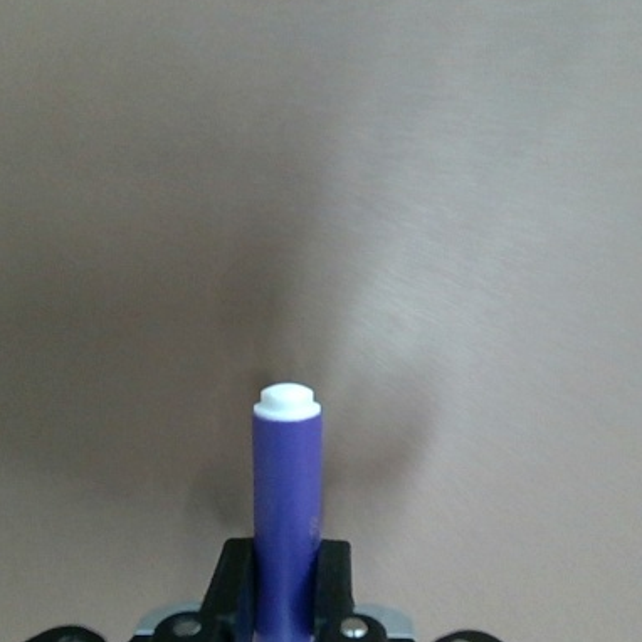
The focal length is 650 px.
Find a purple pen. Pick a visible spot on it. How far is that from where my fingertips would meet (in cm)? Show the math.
Where the fingertips would meet: at (285, 581), depth ≈ 16.4 cm
Purple pen: at (284, 415), depth ≈ 14.3 cm
Forward = object depth - fingertip depth = 14.3 - 16.4 = -2.1 cm
Right of the fingertips ≈ 0.1 cm
Down from the fingertips ≈ -4.4 cm
Distance = sqrt(forward^2 + right^2 + down^2) = sqrt((-2.1)^2 + 0.1^2 + (-4.4)^2) = 4.9 cm
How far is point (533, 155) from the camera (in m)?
0.18
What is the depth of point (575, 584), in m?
0.19
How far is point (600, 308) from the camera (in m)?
0.18
